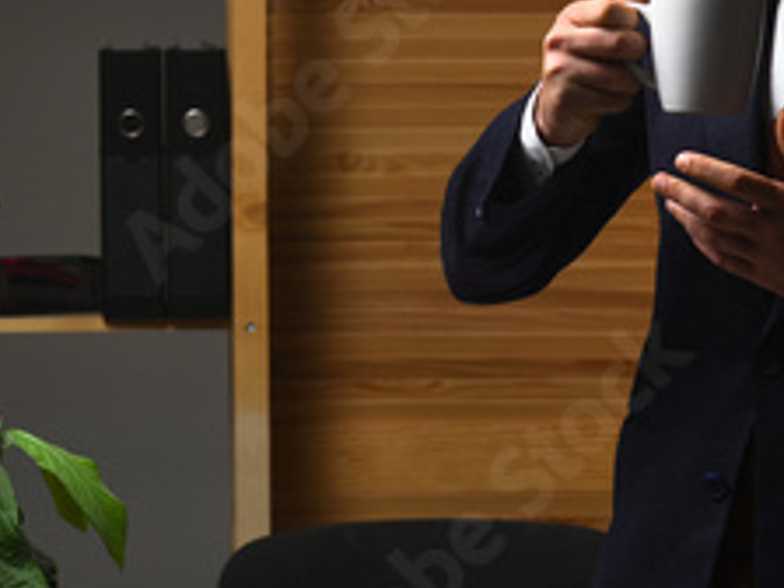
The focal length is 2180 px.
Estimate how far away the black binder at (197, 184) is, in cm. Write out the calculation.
Edges: (197, 48), (197, 321)
Actual size ≈ 38.5 cm
Size in pixels = 321 - 48 = 273 px
Distance from the camera = focal length · actual size / size in pixels = 2180 · 38.5 / 273 = 307.4 cm
